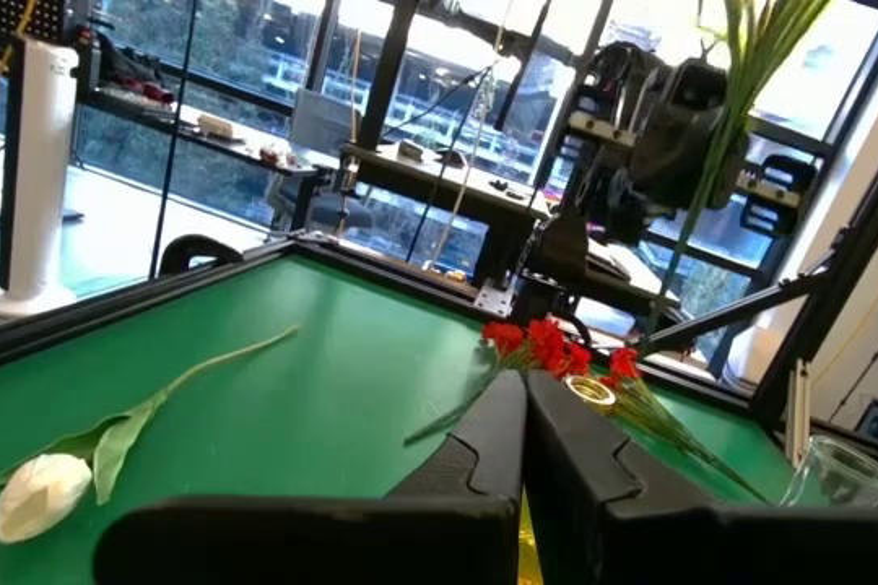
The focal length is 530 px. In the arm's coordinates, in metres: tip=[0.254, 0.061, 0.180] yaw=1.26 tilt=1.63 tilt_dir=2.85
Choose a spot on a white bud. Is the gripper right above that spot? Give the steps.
White bud: pixel (44, 486)
Spot straight below the gripper: below the picture
Offset right in the picture ≈ -0.166 m
Offset up in the picture ≈ 0.107 m
Picture right, in the arm's axes = (cos(yaw), sin(yaw)) = (cos(1.26), sin(1.26)) = (0.306, 0.952)
Picture up, in the arm's axes = (-sin(yaw), cos(yaw)) = (-0.952, 0.306)
Move = offset right × picture right + offset up × picture up = -0.166 × (0.306, 0.952) + 0.107 × (-0.952, 0.306) = (-0.153, -0.125) m
Goal = tip + move = (0.254, 0.061) + (-0.153, -0.125) = (0.101, -0.064) m
Length of the move = √((-0.153)² + (-0.125)²) = 0.198 m
Lined up (within 0.02 m)? 0.198 ≥ 0.02, so no
